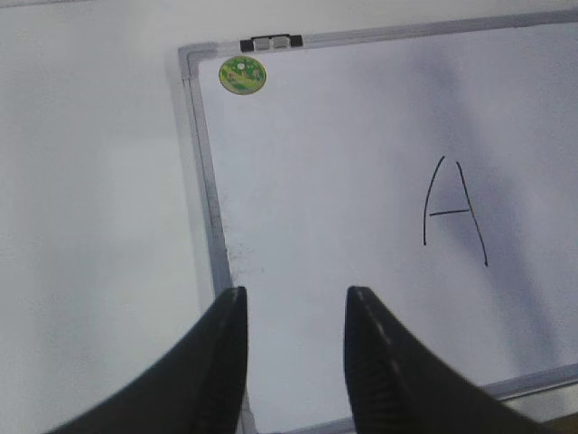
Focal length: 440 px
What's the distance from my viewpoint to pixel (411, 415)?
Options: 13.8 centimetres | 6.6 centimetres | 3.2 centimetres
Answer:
6.6 centimetres
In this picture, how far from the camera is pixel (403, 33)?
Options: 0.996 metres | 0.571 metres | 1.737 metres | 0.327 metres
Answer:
0.571 metres
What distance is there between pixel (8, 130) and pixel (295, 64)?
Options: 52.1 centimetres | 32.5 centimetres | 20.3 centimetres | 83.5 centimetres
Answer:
32.5 centimetres
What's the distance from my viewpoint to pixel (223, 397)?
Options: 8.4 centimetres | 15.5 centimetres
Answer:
8.4 centimetres
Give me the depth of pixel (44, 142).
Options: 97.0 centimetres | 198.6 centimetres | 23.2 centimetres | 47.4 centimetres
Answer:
47.4 centimetres
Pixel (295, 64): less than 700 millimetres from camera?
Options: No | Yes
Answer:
Yes
